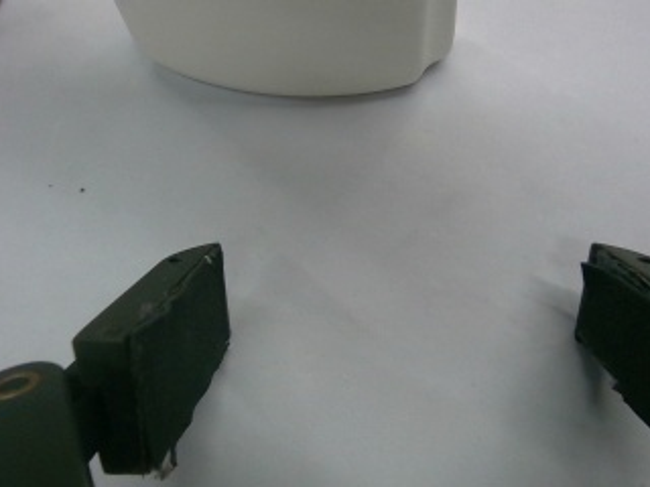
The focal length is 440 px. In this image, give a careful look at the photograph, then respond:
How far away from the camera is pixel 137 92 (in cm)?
14.2

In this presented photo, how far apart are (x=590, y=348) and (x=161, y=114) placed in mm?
131

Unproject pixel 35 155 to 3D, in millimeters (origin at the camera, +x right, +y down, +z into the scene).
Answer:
(-82, -25, 134)

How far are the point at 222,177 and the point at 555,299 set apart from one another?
0.302ft

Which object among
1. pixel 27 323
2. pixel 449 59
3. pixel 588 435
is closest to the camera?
pixel 588 435

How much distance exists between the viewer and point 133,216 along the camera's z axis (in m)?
0.122

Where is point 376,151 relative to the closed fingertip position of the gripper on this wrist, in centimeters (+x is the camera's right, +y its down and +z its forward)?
(-0.4, -3.3, 1.3)

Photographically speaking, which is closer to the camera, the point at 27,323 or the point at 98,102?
the point at 27,323

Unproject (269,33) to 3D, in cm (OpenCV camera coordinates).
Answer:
(-1.4, -5.4, 11.5)

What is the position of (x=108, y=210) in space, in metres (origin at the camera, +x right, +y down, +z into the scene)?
(-0.057, -0.009, 0.123)

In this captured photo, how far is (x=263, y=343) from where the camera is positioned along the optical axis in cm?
10.3

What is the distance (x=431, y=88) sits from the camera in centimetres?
13.4

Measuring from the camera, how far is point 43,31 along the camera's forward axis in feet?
0.520

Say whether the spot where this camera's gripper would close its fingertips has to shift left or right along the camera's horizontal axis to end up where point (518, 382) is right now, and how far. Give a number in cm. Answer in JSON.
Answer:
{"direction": "right", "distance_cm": 2.3}

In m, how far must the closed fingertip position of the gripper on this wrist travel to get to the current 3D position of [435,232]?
0.013

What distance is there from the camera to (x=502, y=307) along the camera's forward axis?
0.101m

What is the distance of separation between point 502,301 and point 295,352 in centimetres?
5.0

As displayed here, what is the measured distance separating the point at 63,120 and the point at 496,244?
13.0 cm

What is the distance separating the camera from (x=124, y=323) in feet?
0.210

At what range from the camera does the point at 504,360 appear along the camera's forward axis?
9.6 centimetres

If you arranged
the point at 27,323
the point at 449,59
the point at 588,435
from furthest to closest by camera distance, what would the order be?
the point at 449,59 > the point at 27,323 > the point at 588,435

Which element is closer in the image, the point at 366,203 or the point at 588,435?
the point at 588,435

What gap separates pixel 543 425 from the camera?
0.089 meters

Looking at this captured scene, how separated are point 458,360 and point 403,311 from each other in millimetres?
16

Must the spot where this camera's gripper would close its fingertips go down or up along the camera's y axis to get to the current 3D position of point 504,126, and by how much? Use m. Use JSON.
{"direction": "up", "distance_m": 0.041}

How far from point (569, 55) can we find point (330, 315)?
11.4 centimetres

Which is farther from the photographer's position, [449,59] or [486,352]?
[449,59]
